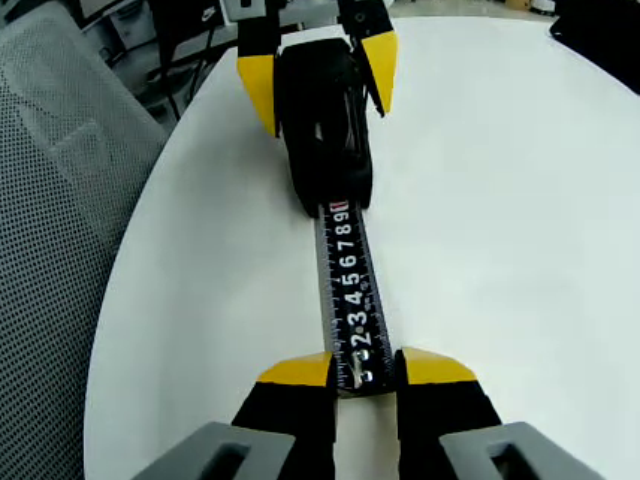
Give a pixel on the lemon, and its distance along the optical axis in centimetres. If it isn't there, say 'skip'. skip
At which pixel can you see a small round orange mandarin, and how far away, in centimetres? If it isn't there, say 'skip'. skip
Are the camera and point <509, 450> less than 8 cm apart? Yes
Please tell me the depth of point <283, 245> as seen from the camera. Reply in plain English. From where the picture was taken, point <283, 245> is about 17.7 cm away.
Is the separation between the blade and the camera under 7 cm? If it isn't there, say 'skip'. No
